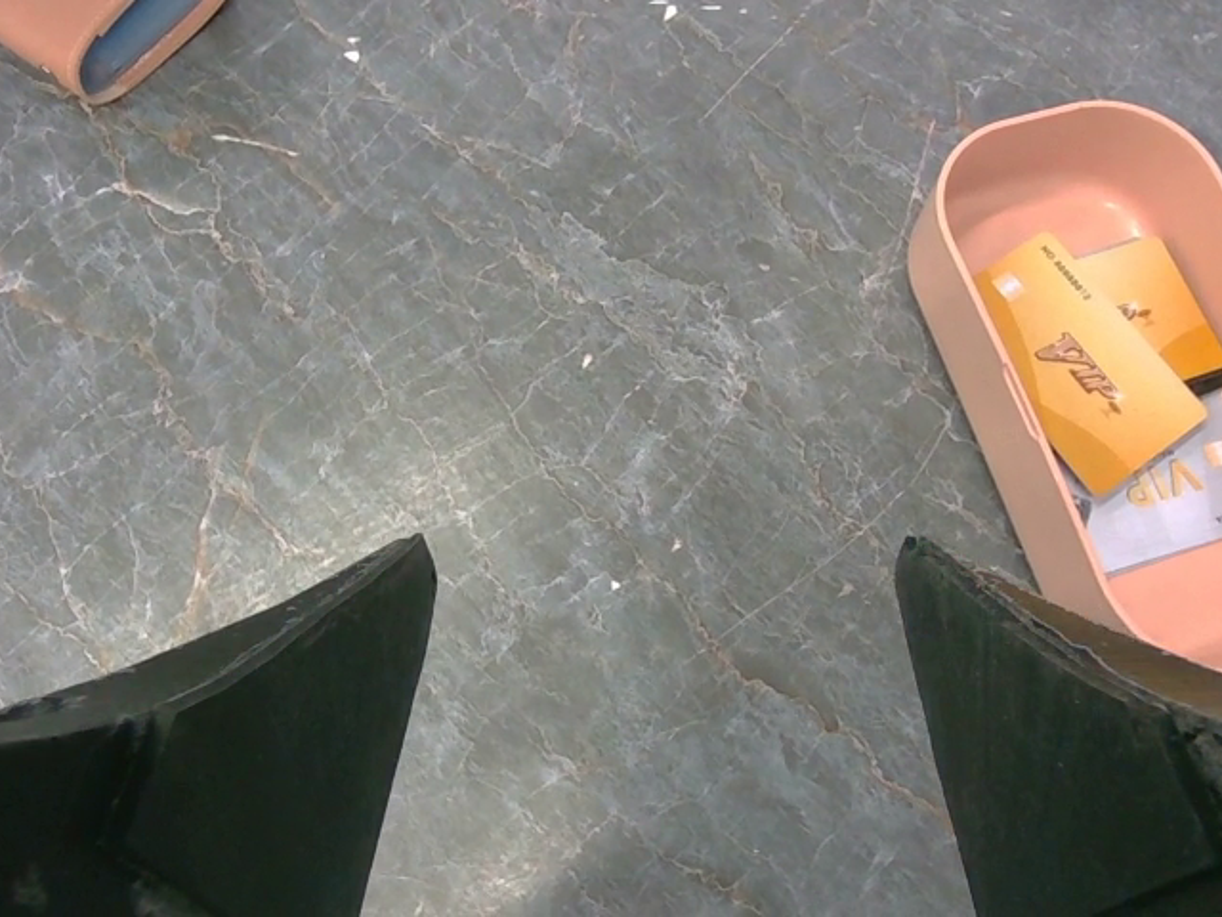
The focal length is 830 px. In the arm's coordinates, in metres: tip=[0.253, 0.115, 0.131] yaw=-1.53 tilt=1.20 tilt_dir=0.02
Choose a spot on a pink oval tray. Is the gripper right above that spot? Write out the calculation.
Pink oval tray: pixel (1095, 172)
Spot straight below the gripper: (643, 628)
Offset right in the image ~ 0.165 m
Offset up in the image ~ 0.163 m
Image right, in the arm's axes = (cos(yaw), sin(yaw)) = (cos(-1.53), sin(-1.53)) = (0.041, -0.999)
Image up, in the arm's axes = (-sin(yaw), cos(yaw)) = (0.999, 0.041)
Move = offset right * image right + offset up * image up = 0.165 * (0.041, -0.999) + 0.163 * (0.999, 0.041) = (0.170, -0.158) m
Goal = tip + move = (0.253, 0.115) + (0.170, -0.158) = (0.423, -0.043) m
Distance to move = sqrt(0.170**2 + (-0.158)**2) = 0.232 m
Lined up (within 0.02 m)? 0.232 >= 0.02, so no
